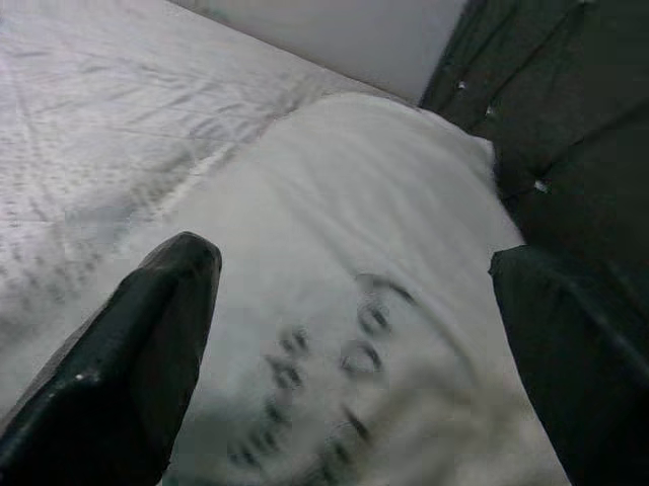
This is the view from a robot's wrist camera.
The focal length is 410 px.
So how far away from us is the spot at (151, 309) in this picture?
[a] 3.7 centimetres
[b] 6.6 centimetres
[b]
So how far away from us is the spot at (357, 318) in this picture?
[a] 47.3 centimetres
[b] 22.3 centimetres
[b]
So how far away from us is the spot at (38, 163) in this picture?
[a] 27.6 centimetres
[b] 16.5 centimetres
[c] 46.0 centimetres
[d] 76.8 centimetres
[c]
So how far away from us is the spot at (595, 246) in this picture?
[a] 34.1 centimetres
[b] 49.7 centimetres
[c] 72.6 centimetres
[a]
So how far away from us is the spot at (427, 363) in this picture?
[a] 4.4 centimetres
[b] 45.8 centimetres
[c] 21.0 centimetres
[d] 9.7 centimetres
[c]
